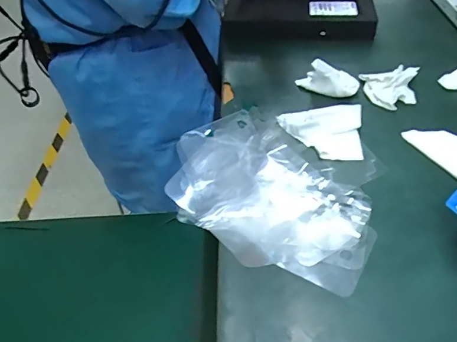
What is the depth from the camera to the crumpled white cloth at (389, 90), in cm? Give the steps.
Edge pixels: (358, 75), (416, 75)
True size parallel to the image plane ≈ 6.9 cm
Size in the image = 416 - 358 = 58 px
Focal length ≈ 400 px
Depth = focal length · true size / size in the image = 400 · 6.9 / 58 = 47.6 cm
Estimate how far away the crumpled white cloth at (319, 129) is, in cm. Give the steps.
Edge pixels: (277, 120), (361, 117)
True size parallel to the image plane ≈ 9.3 cm
Size in the image = √((361 - 277)² + (120 - 117)²) = 84 px
Depth = focal length · true size / size in the image = 400 · 9.3 / 84 = 44.3 cm
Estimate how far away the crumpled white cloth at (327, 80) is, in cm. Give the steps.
Edge pixels: (295, 81), (360, 84)
True size parallel to the image plane ≈ 7.8 cm
Size in the image = √((360 - 295)² + (84 - 81)²) = 65 px
Depth = focal length · true size / size in the image = 400 · 7.8 / 65 = 48.0 cm
